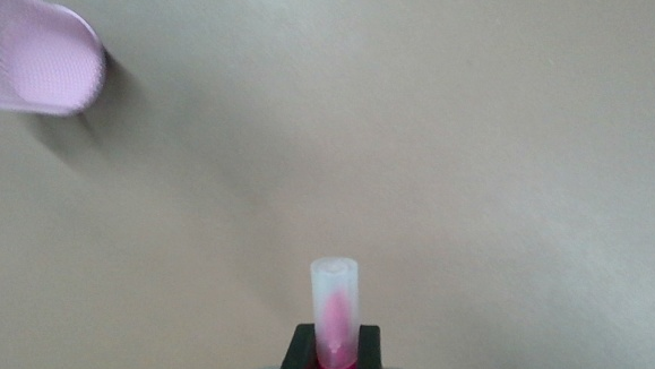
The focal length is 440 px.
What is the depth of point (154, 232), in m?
0.36
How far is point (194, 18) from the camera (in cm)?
32.8
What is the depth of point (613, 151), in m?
0.32
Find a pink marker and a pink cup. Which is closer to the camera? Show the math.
Pink marker: at (333, 273), depth ≈ 12.9 cm
Pink cup: at (51, 51), depth ≈ 28.7 cm
Depths: 12.9 < 28.7
Answer: pink marker
